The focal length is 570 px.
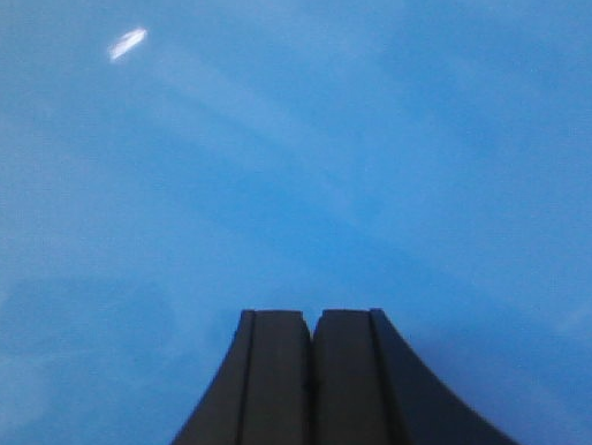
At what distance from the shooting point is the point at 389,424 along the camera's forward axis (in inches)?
3.10

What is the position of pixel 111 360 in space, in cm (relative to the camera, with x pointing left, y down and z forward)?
(5.0, 3.7, 15.9)

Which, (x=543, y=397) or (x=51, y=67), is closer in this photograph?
(x=543, y=397)

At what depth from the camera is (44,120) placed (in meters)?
0.17

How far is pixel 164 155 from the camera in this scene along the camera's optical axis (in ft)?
0.56

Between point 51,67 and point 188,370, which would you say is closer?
point 188,370

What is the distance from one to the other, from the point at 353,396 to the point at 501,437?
0.02 metres

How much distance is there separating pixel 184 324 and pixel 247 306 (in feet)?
0.06

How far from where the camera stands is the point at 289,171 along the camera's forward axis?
0.17 metres

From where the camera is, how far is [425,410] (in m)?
0.08

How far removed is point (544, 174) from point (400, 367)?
0.10 meters

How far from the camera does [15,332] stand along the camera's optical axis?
16.3 centimetres

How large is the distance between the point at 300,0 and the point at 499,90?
6.7cm

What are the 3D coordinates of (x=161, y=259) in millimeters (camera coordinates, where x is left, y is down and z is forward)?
(38, 11, 164)

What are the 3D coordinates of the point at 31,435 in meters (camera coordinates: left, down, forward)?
(0.070, 0.057, 0.158)

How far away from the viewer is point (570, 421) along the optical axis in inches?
5.97

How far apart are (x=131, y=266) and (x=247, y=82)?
6.5 centimetres

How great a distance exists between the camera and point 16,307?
0.16 m

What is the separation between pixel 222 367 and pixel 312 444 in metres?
0.02

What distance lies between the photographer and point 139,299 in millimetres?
162
